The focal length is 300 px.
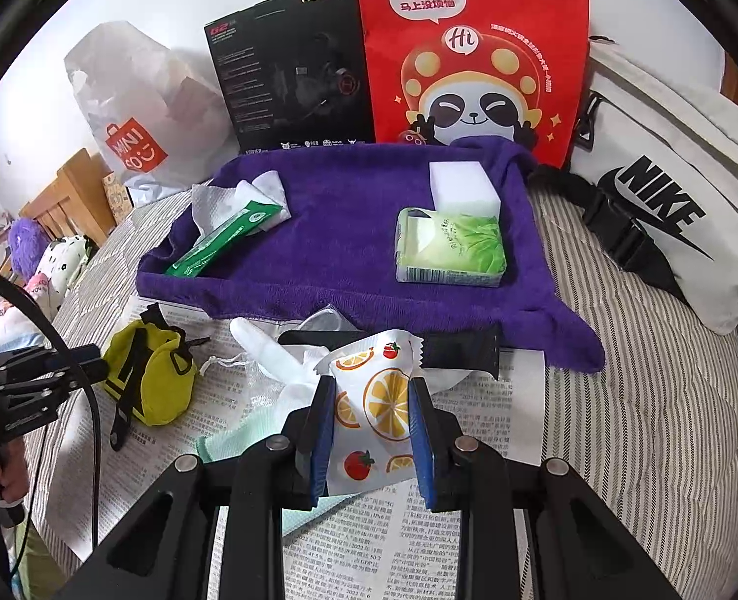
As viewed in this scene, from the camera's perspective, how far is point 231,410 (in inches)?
6.76

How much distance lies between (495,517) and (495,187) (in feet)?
0.894

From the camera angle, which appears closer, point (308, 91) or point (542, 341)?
point (542, 341)

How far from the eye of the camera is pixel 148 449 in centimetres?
15.5

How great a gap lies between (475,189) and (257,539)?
0.253m

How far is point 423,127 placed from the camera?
0.290 meters

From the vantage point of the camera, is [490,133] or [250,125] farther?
[250,125]

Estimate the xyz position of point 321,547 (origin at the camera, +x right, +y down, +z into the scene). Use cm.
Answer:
(-2.5, 12.8, 11.7)

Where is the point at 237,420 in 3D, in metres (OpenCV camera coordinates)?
(-0.083, 0.075, 0.167)

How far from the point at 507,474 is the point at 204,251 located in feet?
0.916

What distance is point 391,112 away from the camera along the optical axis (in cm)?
29.1

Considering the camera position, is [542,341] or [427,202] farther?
[427,202]

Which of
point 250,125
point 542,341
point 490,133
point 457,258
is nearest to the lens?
point 542,341

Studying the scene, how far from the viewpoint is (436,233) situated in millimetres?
201

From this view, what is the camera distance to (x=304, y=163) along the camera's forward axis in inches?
12.50

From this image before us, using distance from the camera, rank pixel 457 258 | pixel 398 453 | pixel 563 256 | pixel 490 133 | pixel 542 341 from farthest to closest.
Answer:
pixel 490 133
pixel 563 256
pixel 457 258
pixel 542 341
pixel 398 453

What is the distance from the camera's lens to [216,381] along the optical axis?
186 mm

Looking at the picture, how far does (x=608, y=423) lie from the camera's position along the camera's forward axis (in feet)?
0.441

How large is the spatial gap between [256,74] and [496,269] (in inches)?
14.21

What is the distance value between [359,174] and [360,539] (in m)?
0.321

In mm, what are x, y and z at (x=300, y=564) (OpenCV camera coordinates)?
(-36, 138, 111)

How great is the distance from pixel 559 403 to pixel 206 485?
0.183m

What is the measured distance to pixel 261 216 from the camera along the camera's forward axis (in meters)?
0.265
